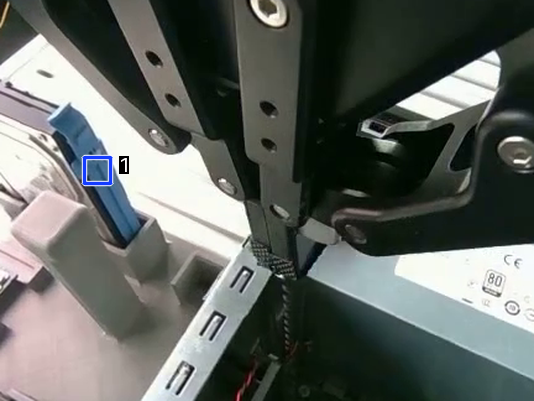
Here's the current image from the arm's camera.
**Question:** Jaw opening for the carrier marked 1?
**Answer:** 0.021 meters

